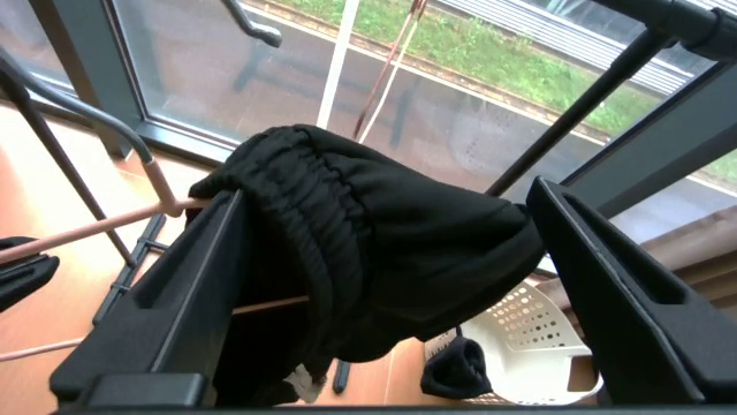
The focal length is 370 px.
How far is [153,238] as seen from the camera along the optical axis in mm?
635

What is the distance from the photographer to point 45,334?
552mm

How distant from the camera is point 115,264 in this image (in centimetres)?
62.3

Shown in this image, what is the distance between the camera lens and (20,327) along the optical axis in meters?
0.55

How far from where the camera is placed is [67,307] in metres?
0.58

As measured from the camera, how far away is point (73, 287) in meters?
0.59

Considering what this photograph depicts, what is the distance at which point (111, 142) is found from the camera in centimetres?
66.2

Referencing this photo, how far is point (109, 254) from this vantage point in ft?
2.07
